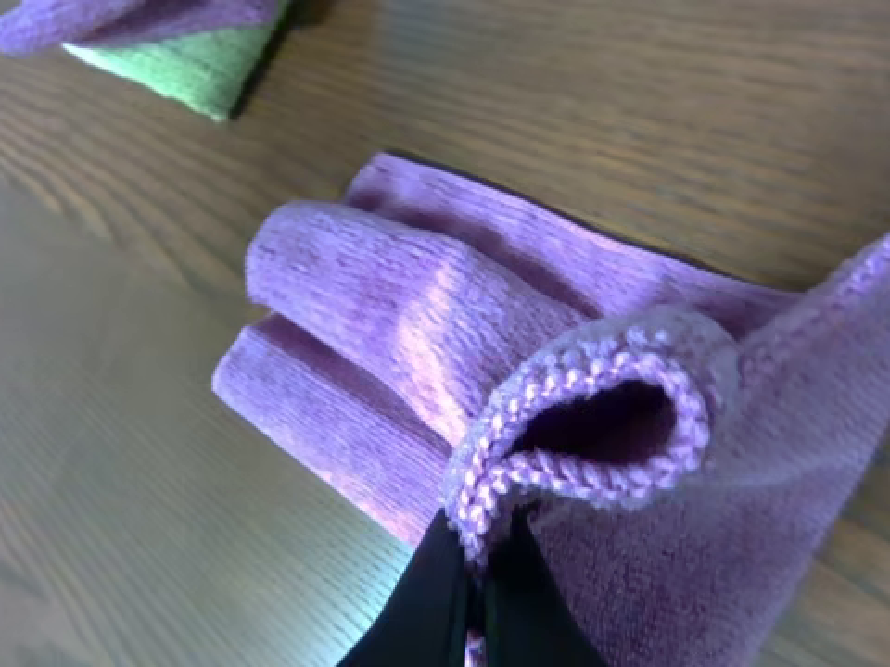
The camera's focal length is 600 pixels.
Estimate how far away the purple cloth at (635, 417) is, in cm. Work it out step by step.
Actual span ~ 22.4 cm
Endpoints: (222, 394), (881, 432)
Span in the image = sqrt((881 - 222)**2 + (432 - 394)**2) = 660 px
Depth = focal length * actual span / span in the image = 600 * 22.4 / 660 = 20.4 cm
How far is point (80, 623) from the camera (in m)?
0.295
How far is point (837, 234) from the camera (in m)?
0.176
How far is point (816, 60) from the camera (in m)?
0.186
